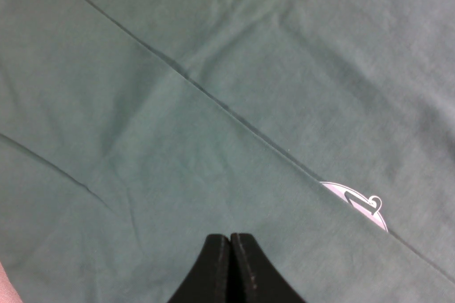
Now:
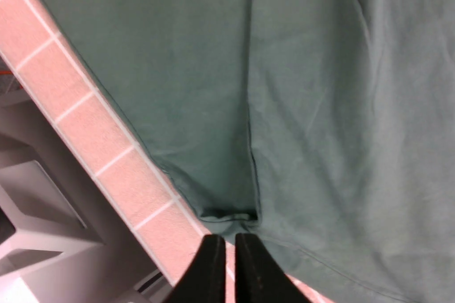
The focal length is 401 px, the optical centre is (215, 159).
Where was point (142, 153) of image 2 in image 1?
out of view
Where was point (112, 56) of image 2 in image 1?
out of view
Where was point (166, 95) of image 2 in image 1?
[4, 188]
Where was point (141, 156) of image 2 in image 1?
out of view
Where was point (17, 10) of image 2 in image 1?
out of view
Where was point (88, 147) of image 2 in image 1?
out of view
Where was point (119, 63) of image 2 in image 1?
out of view
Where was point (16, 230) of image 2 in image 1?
out of view
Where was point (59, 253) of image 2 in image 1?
out of view
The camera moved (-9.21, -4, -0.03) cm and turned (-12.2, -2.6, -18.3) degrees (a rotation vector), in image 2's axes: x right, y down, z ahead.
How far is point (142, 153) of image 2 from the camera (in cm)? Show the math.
In image 1: out of view, so can't triangulate
Depth by eye ≈ 29.9 cm
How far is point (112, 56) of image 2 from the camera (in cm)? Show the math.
In image 1: out of view, so can't triangulate
Depth by eye ≈ 29.4 cm
